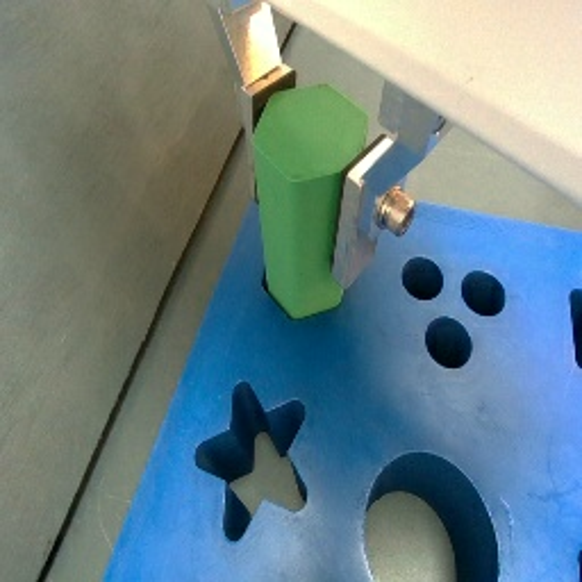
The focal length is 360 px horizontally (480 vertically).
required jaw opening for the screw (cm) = 1.1
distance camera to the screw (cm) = 11.0
